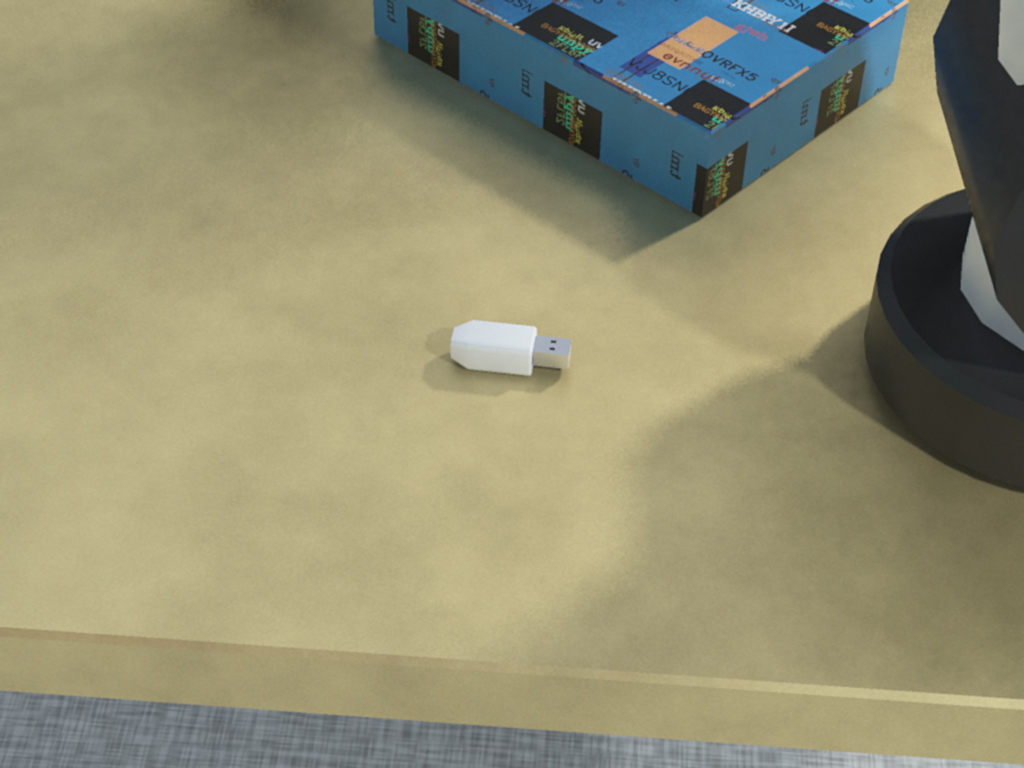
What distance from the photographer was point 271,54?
0.743 meters

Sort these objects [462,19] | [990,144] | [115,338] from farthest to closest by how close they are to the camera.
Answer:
[462,19]
[115,338]
[990,144]

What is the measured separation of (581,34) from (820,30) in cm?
9.1

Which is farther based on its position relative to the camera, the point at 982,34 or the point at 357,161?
the point at 357,161

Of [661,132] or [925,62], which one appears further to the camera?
[925,62]

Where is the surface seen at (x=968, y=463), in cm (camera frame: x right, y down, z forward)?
(14.3, 2.5, 57.5)

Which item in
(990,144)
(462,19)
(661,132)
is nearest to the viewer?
(990,144)

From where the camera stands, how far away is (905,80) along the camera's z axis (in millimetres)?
737

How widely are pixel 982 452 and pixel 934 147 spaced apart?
0.582ft

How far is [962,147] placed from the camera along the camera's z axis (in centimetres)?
55.1

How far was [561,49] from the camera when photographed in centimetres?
68.0

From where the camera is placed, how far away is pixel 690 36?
2.256 ft

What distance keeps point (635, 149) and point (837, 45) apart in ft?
0.284

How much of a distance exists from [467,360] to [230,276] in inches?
3.80

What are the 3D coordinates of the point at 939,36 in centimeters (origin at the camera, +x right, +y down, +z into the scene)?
(13.5, -11.0, 58.0)

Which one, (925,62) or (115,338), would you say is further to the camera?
(925,62)

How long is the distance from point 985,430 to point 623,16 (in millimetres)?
229

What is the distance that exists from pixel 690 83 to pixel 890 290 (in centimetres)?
12.3

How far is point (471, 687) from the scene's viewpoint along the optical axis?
1.732ft

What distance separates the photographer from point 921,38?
0.760 meters

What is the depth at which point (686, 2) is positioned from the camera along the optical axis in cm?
70.5

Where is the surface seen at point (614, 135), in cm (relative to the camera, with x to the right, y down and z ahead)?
(3.8, -9.2, 68.0)

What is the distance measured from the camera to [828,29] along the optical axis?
69.3 cm
